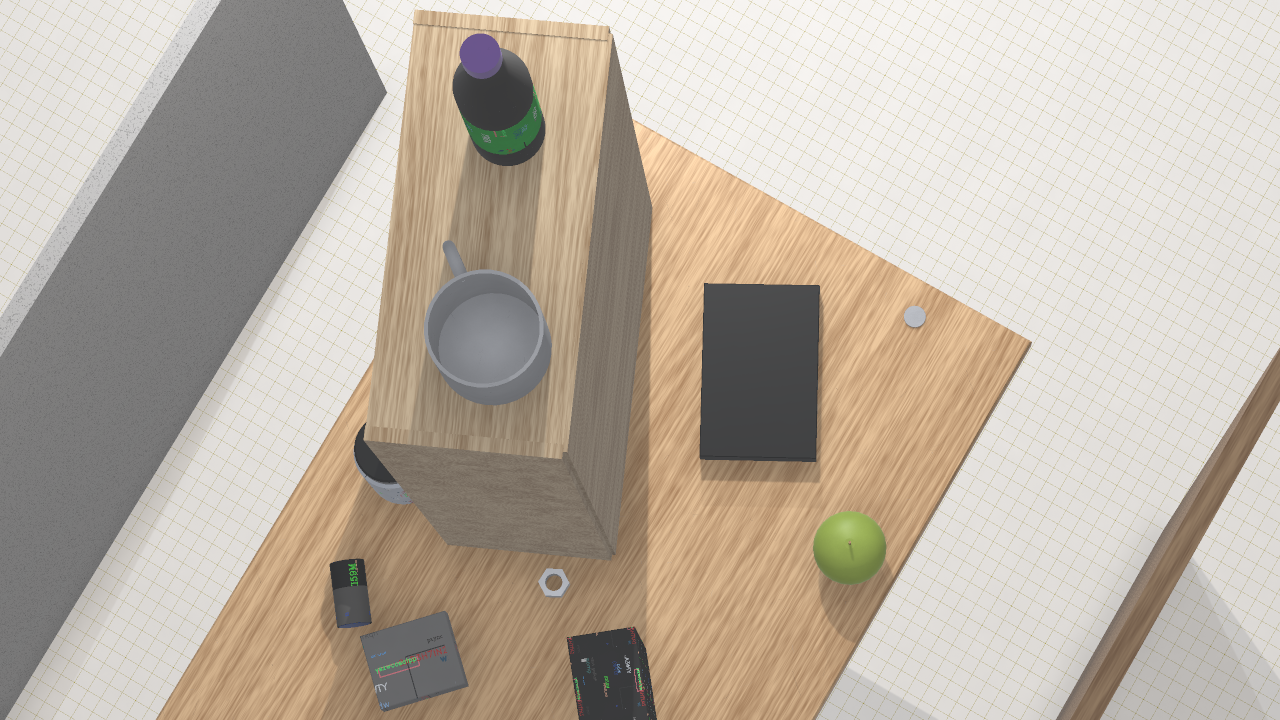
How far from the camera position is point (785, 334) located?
3491 mm

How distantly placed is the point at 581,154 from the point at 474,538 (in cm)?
61.8

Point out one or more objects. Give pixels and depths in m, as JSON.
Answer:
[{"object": "battery", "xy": [350, 593], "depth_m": 3.457}, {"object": "nut", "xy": [551, 573], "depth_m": 3.470}]

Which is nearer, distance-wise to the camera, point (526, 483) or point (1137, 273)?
point (526, 483)

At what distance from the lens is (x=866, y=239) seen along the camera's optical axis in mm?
4193

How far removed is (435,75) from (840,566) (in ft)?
2.388

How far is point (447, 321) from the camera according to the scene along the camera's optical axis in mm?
2889

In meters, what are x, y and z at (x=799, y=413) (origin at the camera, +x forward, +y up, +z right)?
(3.477, -0.051, 0.151)

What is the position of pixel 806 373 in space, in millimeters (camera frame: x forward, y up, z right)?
(3483, -13, 158)

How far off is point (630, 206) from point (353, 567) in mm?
464

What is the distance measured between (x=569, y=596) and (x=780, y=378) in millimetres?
287

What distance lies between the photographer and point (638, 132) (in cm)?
355.7

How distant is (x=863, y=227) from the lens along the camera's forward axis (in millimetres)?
4196

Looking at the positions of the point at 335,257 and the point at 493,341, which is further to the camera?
the point at 335,257

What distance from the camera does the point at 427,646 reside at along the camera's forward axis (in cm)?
344.8

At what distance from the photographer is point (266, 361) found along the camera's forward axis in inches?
165.55

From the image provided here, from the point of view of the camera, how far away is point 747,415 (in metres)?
3.479
